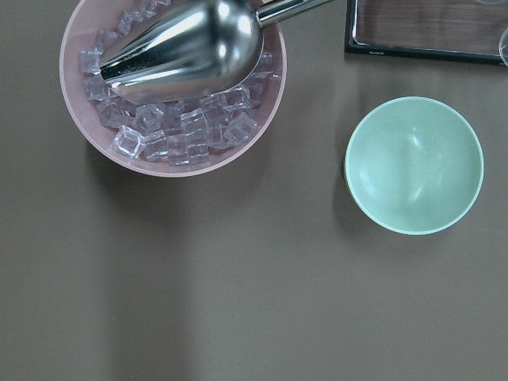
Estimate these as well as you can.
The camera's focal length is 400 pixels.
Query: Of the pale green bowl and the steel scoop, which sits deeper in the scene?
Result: pale green bowl
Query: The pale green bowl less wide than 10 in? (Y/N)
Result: Y.
